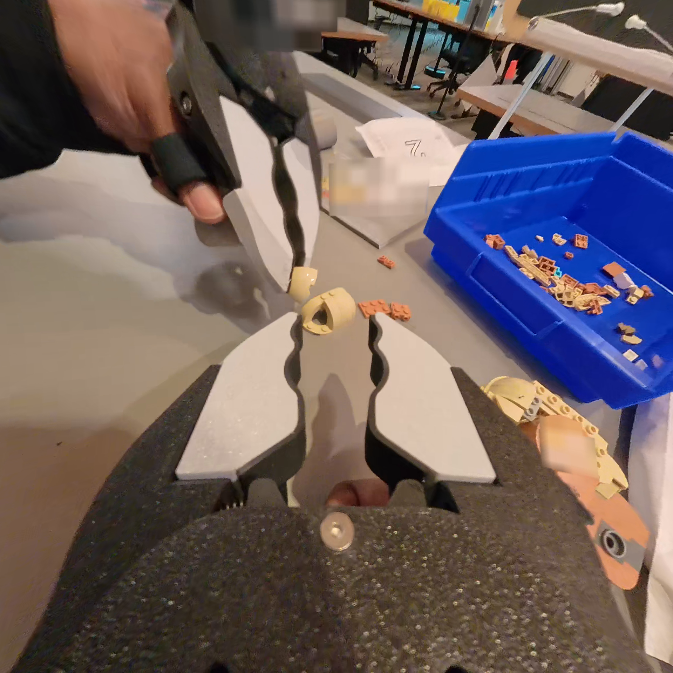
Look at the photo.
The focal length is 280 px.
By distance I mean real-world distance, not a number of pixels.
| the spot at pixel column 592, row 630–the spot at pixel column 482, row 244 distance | 9.5 in |
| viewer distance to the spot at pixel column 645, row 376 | 6.9 in |
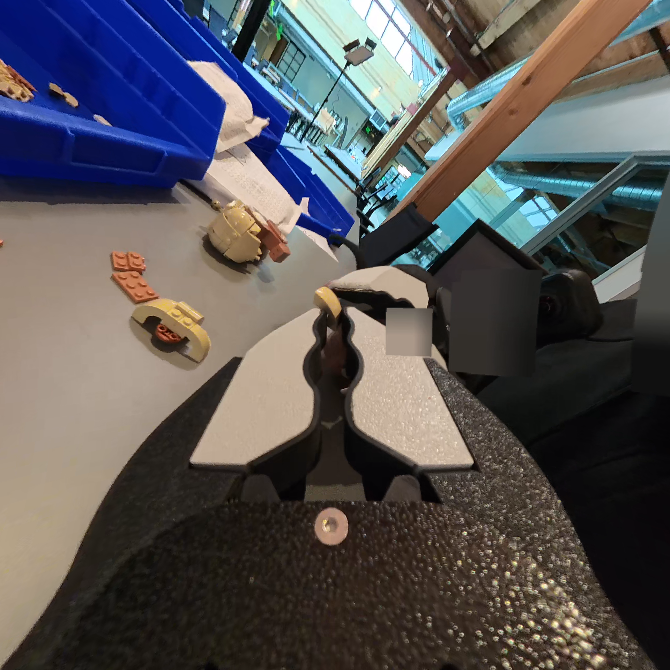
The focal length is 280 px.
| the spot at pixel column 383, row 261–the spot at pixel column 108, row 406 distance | 32.1 in |
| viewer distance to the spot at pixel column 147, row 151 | 8.7 in |
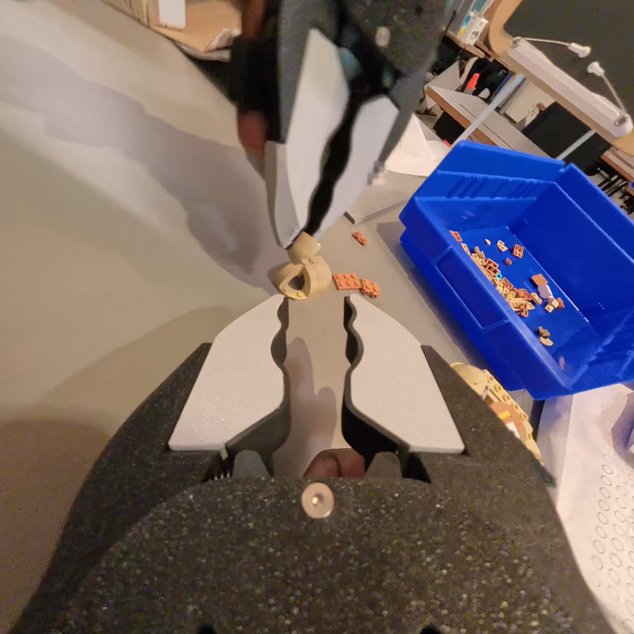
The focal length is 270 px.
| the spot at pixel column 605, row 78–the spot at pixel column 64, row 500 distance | 26.3 in |
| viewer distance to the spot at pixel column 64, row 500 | 4.2 in |
